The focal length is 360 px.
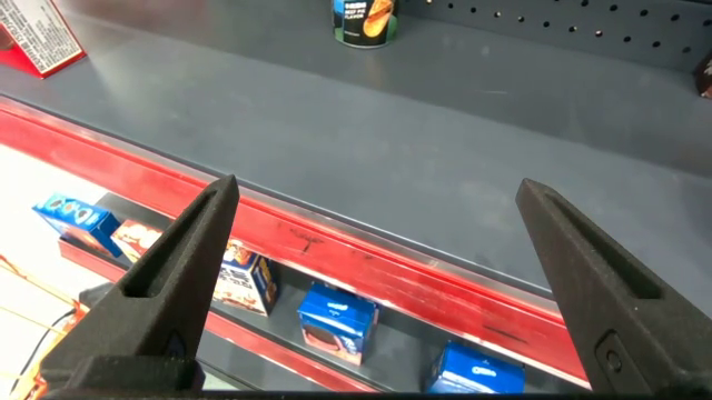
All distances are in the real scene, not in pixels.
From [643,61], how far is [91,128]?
1.659 feet

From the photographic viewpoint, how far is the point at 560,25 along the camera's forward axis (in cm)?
36.5

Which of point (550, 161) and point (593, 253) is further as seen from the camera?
point (550, 161)

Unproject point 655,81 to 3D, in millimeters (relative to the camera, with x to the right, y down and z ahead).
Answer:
(286, -111, 345)

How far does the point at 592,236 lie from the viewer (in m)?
0.09

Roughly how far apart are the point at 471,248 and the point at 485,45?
0.24 m

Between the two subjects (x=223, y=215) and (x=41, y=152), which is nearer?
(x=223, y=215)

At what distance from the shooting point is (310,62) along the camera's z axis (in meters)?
0.34

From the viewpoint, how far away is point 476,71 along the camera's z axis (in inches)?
13.54

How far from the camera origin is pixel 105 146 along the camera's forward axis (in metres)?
0.27

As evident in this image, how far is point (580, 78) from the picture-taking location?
343mm

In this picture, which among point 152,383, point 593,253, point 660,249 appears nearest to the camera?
point 152,383

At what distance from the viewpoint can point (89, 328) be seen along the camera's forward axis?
0.221 feet

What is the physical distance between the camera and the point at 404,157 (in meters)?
0.28

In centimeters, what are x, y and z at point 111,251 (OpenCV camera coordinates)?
(-43.3, 9.5, 64.3)

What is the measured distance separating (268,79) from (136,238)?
41.4 cm

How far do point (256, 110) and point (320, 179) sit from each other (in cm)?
8.9

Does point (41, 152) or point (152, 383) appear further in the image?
point (41, 152)

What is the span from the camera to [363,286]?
0.25m

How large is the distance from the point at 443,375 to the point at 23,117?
1.561 feet

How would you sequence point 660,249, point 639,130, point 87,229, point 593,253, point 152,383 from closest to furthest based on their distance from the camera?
1. point 152,383
2. point 593,253
3. point 660,249
4. point 639,130
5. point 87,229

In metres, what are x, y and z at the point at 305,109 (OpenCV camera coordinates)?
(-0.041, -0.074, 0.303)

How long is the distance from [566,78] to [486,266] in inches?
8.96
